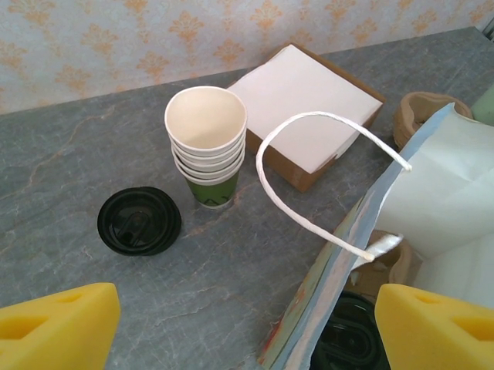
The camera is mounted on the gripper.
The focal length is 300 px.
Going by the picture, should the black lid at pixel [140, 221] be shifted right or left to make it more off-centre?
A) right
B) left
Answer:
B) left
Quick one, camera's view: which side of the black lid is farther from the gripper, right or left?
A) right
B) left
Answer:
B) left
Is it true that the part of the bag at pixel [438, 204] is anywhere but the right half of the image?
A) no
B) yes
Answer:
A) no
